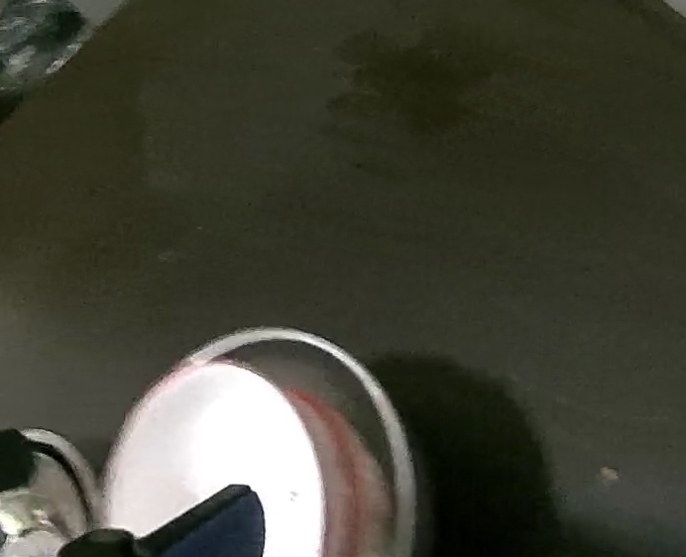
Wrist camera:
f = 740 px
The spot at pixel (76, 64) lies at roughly 646 mm from the camera.
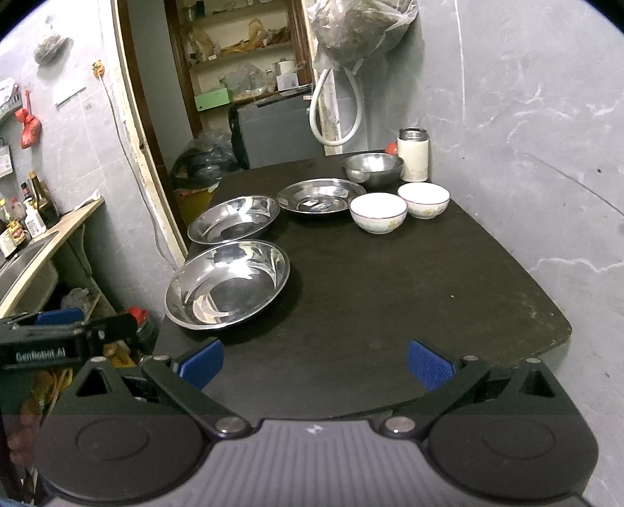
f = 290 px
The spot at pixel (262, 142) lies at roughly 1289 mm from the camera.
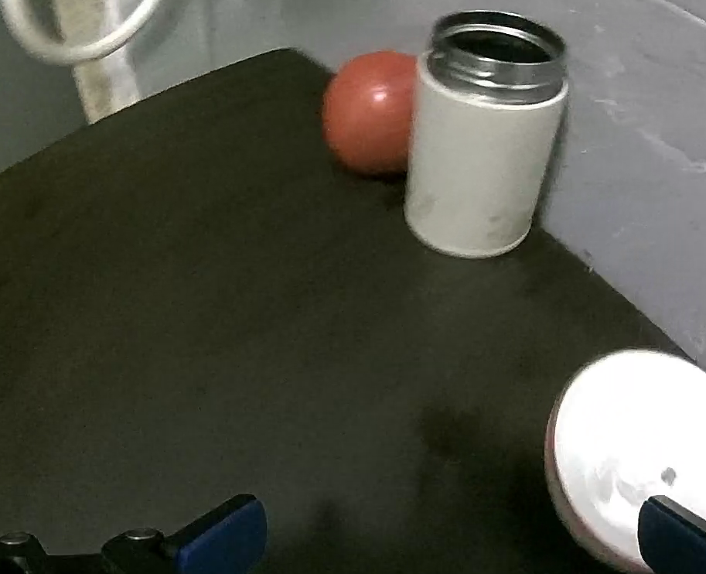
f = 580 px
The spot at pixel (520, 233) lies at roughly 287 mm from the camera.
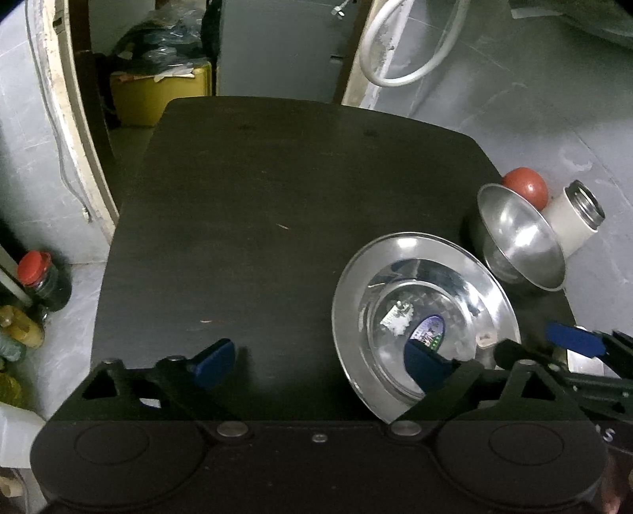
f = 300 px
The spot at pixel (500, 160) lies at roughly 392 mm from the camera.
